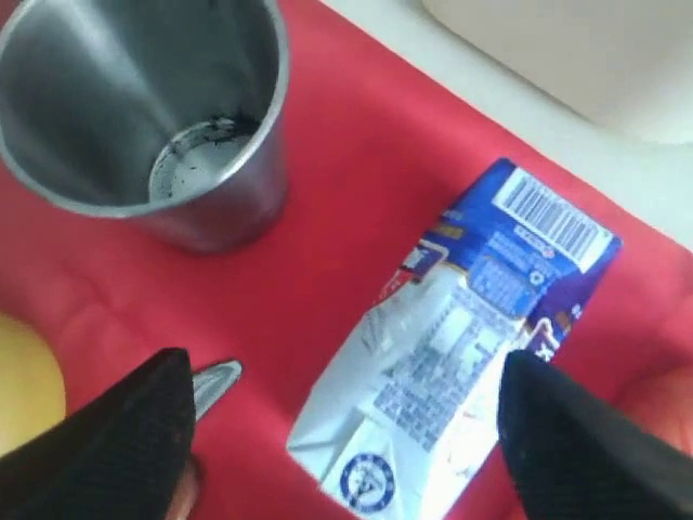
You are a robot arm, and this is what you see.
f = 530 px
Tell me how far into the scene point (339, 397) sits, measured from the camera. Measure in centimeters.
14.3 centimeters

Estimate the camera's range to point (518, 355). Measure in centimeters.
11.3 centimeters

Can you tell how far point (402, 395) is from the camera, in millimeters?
141 millimeters

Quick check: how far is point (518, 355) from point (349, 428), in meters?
0.051 meters

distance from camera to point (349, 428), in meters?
0.139 meters

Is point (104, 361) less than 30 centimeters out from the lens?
yes

